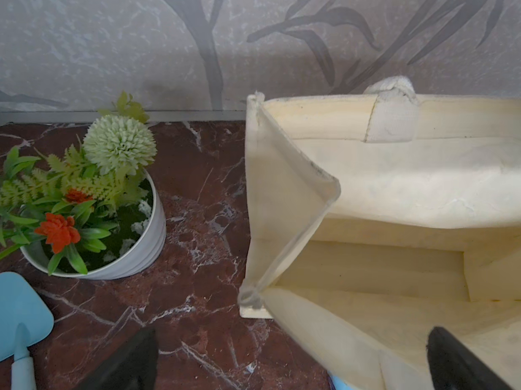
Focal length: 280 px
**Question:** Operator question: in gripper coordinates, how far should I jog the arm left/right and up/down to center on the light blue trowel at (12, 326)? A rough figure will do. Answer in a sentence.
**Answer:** Move 0.33 m to the left and 0.20 m down.

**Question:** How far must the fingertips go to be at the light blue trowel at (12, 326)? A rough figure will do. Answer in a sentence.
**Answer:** It measures 0.42 m.

